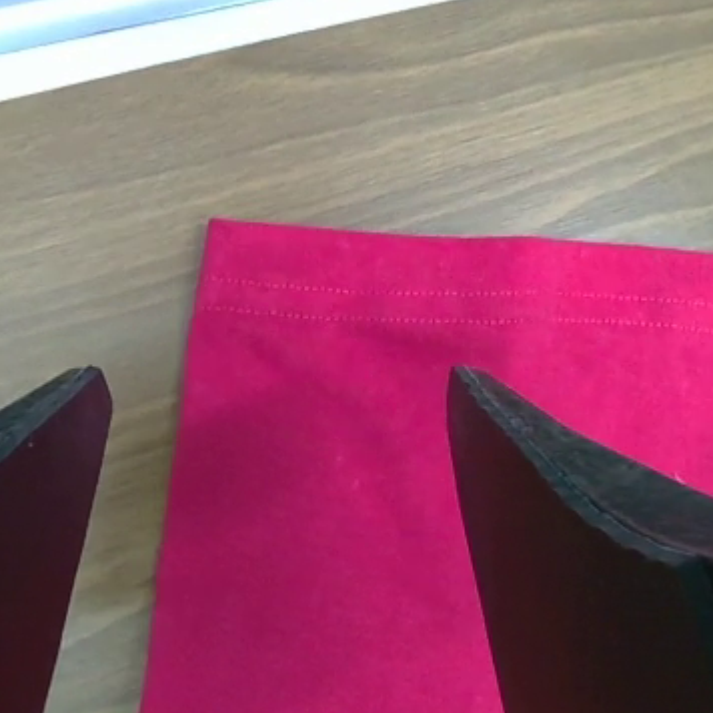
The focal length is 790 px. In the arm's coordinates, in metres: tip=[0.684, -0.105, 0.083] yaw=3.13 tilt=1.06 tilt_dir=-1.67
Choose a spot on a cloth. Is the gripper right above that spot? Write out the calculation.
Cloth: pixel (321, 641)
Spot straight below the gripper: (252, 394)
Gap right in the picture ≈ 0.018 m
Gap up in the picture ≈ -0.061 m
Picture right, in the arm's axes = (cos(yaw), sin(yaw)) = (cos(3.13), sin(3.13)) = (-1.000, 0.012)
Picture up, in the arm's axes = (-sin(yaw), cos(yaw)) = (-0.012, -1.000)
Move = gap right × picture right + gap up × picture up = 0.018 × (-1.000, 0.012) + (-0.061) × (-0.012, -1.000) = (-0.017, 0.061) m
Goal = tip + move = (0.684, -0.105) + (-0.017, 0.061) = (0.667, -0.044) m
Length of the move = √((-0.017)² + 0.061²) = 0.063 m
Lined up (within 0.02 m)? 0.063 ≥ 0.02, so no
